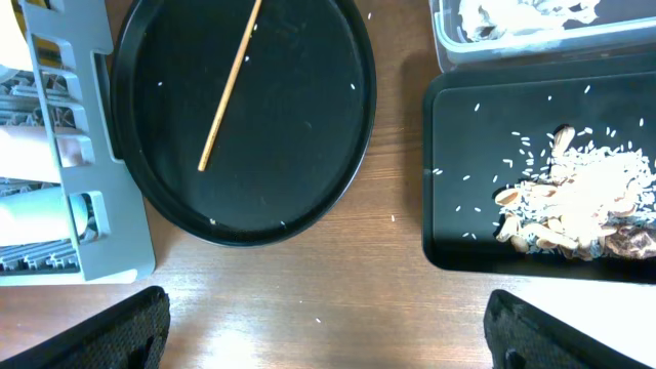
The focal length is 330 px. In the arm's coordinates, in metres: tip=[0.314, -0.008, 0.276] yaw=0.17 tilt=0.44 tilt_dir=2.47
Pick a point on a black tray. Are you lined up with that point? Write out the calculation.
Black tray: at (469, 139)
Going straight down, the gripper lands at: (404, 190)
Offset right in the image ≈ 0.064 m
Offset up in the image ≈ 0.056 m
Image right, in the arm's axes = (cos(yaw), sin(yaw)) = (cos(0.17), sin(0.17)) = (0.986, 0.169)
Image up, in the arm's axes = (-sin(yaw), cos(yaw)) = (-0.169, 0.986)
Move = offset right × image right + offset up × image up = 0.064 × (0.986, 0.169) + 0.056 × (-0.169, 0.986) = (0.054, 0.066) m
Target = tip + move = (0.314, -0.008) + (0.054, 0.066) = (0.368, 0.058) m
Distance to move = √(0.054² + 0.066²) = 0.085 m
Lined up (within 0.02 m)? 0.085 ≥ 0.02, so no
